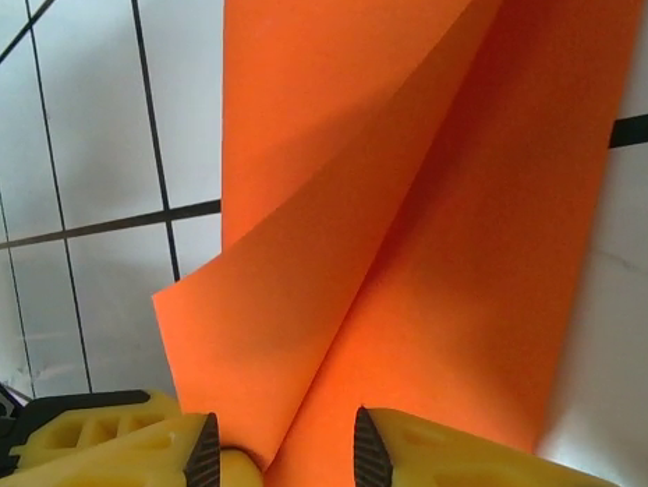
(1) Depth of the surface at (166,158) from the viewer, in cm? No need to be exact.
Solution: About 18 centimetres.
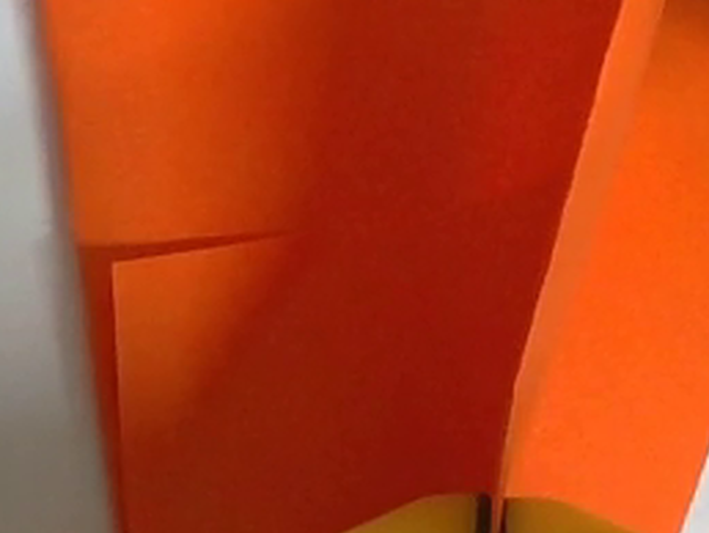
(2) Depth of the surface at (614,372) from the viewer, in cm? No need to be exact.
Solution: About 12 centimetres.
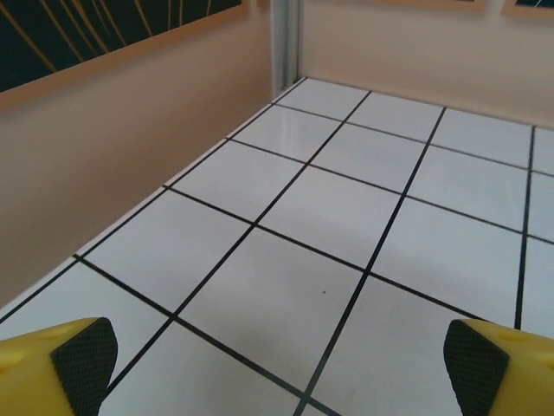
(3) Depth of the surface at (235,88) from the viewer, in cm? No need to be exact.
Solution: About 45 centimetres.
